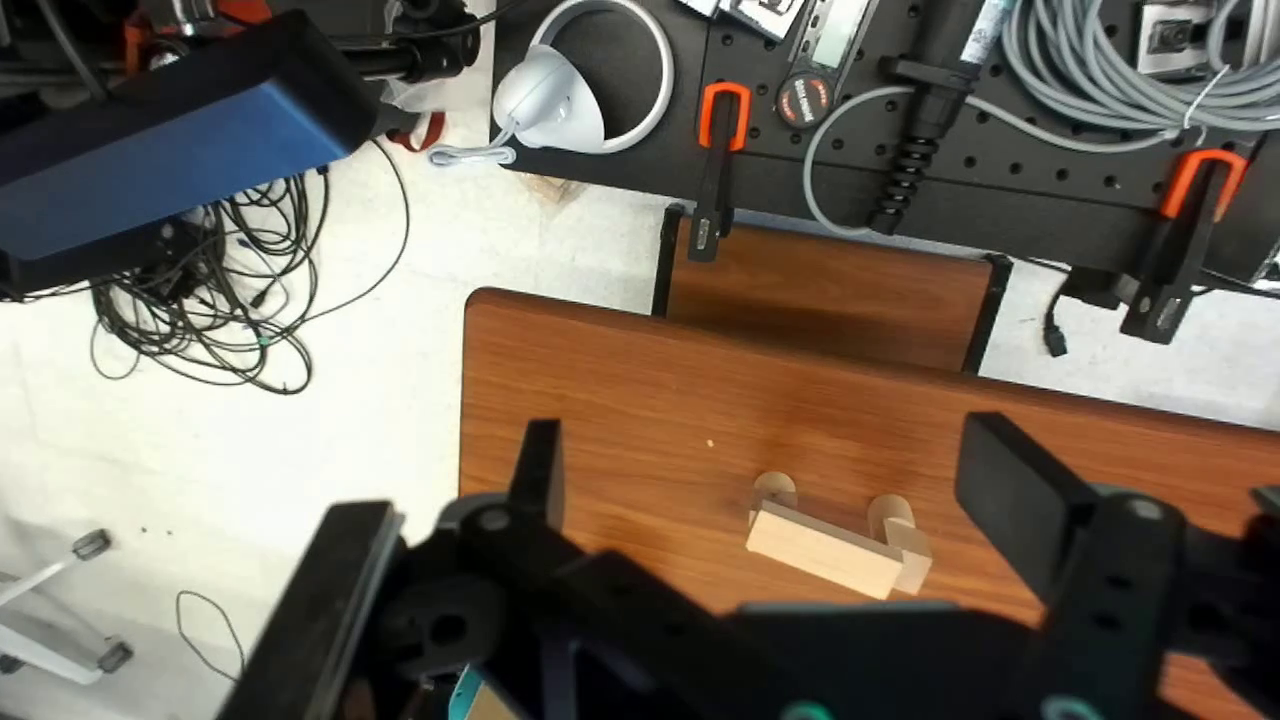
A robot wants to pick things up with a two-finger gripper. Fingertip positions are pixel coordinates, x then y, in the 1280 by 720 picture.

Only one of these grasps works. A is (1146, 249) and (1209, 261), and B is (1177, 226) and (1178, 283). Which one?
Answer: A

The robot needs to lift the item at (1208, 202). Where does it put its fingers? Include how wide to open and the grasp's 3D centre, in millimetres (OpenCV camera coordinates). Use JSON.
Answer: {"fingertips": [[1145, 240], [1217, 254]], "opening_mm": 38, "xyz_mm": [307, -65, 416]}

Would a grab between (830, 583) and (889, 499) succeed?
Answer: Yes

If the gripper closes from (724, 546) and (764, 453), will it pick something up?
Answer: No

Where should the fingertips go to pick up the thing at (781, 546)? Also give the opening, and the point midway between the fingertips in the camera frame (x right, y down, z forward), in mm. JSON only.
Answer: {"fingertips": [[832, 472], [837, 594]], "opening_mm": 87, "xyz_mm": [125, 111, 468]}

